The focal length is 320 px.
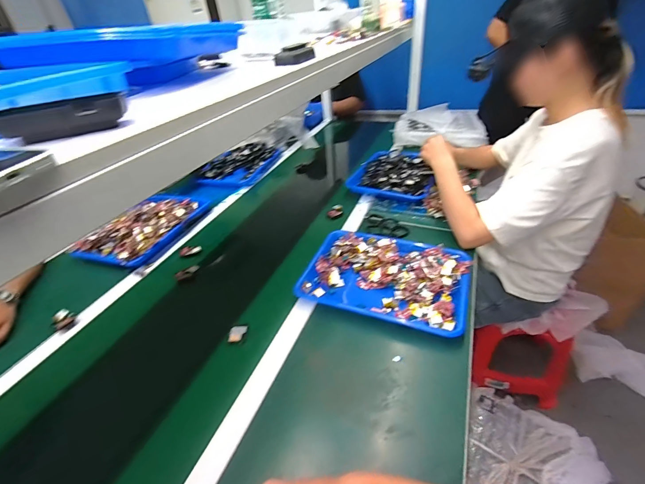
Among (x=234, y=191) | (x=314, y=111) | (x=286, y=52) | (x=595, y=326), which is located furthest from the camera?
(x=314, y=111)

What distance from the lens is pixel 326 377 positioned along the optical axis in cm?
55.7

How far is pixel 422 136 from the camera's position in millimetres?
1274

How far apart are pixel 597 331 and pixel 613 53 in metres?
1.11

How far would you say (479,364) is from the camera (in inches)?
44.13

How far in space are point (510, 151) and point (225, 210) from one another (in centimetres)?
92.0

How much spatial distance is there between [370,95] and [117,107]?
1.89 meters

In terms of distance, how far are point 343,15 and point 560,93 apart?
2.561 ft

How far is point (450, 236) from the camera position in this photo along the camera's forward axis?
80.4 centimetres

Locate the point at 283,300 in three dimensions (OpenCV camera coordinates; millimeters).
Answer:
(-84, 126, 694)

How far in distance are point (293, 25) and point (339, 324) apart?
1.08m

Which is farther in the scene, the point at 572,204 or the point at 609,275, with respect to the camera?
the point at 609,275

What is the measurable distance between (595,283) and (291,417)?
1.45 m

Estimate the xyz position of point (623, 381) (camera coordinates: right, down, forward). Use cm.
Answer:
(106.8, 49.4, 114.4)

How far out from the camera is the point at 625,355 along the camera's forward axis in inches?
47.68

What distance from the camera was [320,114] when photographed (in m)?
1.63

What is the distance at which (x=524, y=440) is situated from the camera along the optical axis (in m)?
0.86

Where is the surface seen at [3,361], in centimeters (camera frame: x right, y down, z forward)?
(-65.6, 24.6, 66.3)

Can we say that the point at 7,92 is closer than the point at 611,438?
Yes

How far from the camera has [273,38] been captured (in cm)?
117.4

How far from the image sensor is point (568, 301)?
3.199ft

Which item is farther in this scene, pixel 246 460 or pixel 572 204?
pixel 572 204

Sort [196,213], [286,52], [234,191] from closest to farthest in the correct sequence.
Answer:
1. [286,52]
2. [196,213]
3. [234,191]
